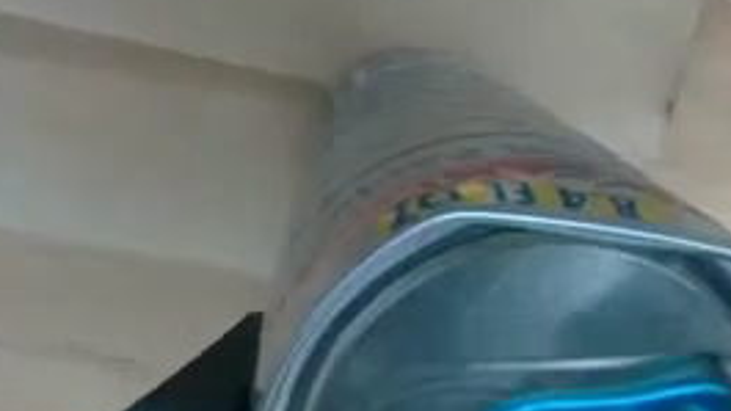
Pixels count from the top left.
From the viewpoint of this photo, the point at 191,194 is 20cm away.
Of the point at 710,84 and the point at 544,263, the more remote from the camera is the point at 710,84.
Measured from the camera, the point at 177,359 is 21cm away.
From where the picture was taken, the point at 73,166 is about 20cm away.
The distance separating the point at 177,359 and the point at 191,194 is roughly 4cm.
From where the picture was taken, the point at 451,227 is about 8cm away.
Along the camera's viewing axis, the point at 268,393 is 7cm out.
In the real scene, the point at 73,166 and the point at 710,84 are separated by 15cm, point to point.
